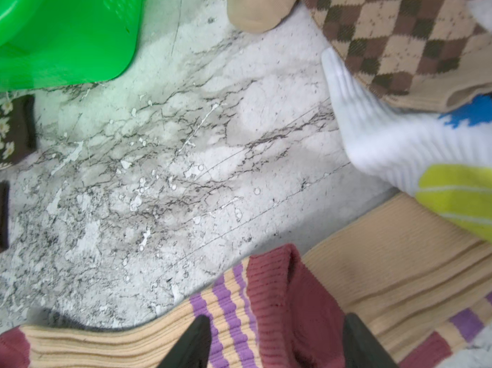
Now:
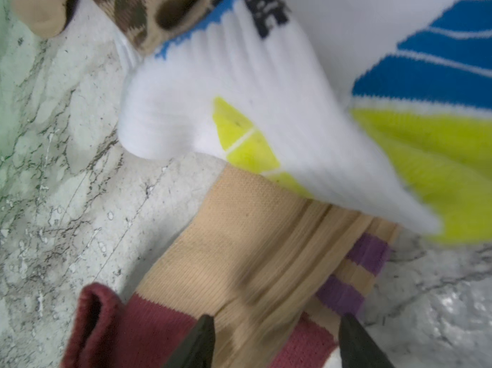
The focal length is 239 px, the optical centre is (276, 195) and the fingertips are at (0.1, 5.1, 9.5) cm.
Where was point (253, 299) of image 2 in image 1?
[398, 301]
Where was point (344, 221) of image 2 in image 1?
out of view
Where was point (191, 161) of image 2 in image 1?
[355, 178]
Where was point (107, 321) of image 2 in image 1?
[300, 276]
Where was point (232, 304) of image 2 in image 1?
[376, 297]
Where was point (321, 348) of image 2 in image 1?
[438, 354]
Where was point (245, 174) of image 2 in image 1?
[417, 207]
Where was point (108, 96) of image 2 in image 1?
[289, 99]
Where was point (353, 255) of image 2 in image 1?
[489, 295]
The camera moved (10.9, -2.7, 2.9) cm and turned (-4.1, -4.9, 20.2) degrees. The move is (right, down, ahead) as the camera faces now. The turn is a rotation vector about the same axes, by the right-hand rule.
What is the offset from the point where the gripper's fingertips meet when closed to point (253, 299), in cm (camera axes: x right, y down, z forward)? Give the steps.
In image 1: (398, 301)
Lens distortion: small
Without the rotation = (398, 301) rotated by (4.1, 4.9, -20.2) degrees = (449, 233)
Parallax in x = 449 − 253 = 196 px
Pixels from centre = 449 − 276 = 173 px
Depth = (focal length × move right − pixels from centre × move ahead) / parallax = (239 × 10.9 − 173 × 2.9) / 196 = (2605.1 − 501.7) / 196 = 2103.4 / 196 = 10.7 cm
Right of the camera ≈ -1.0 cm
Down from the camera ≈ 4.4 cm
Offset = (right, down, depth) − fingertips = (-1.0, 4.4, 10.7) − (0.1, 5.1, 9.5) = (-1.1, -0.7, 1.2) cm
Between the fingers? maybe
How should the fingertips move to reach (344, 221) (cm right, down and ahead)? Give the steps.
In image 1: out of view, so can't triangulate
Depth by eye ≈ 9.4 cm
Right of the camera = (x − centre x) × depth / focal length = (344 − 276) × 9.4 / 239 = 2.7 cm
Down from the camera = (y − centre y) × depth / focal length = (221 − 195) × 9.4 / 239 = 1.0 cm
Offset = (right, down, depth) − fingertips = (2.7, 1.0, 9.4) − (0.1, 5.1, 9.5) = (2.6, -4.1, -0.1) cm
Between the fingers? no
